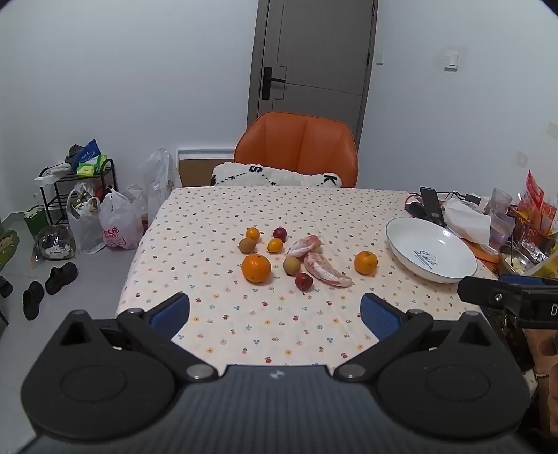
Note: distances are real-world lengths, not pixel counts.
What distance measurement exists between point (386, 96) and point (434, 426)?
189.2cm

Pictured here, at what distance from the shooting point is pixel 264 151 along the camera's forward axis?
0.988m

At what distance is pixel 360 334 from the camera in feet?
0.999

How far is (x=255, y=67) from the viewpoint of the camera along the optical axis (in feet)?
4.874

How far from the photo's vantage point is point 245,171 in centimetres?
92.1

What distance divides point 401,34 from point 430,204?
1405 mm

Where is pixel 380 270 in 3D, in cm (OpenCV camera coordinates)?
(17.8, 6.3, 42.1)

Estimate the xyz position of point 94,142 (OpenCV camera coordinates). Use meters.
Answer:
(-1.322, -0.665, 1.450)

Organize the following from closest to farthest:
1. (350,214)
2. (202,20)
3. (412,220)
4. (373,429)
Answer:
(373,429)
(412,220)
(350,214)
(202,20)

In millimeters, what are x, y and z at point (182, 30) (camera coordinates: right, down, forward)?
(-627, -1351, 1239)

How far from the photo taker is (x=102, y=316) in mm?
1068

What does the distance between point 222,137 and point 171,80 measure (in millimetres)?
565

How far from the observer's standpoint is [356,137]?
1.882 meters

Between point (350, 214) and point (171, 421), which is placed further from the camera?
point (350, 214)

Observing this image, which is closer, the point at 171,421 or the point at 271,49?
the point at 171,421

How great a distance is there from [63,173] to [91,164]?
0.250m

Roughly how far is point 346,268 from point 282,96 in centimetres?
158.3

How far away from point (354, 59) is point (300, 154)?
121.1 cm

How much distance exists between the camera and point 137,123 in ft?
4.982

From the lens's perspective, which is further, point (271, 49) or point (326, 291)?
point (271, 49)

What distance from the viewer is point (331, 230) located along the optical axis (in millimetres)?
518

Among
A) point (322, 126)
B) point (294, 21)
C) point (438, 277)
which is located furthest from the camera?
point (294, 21)

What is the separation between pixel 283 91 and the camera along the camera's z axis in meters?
1.614
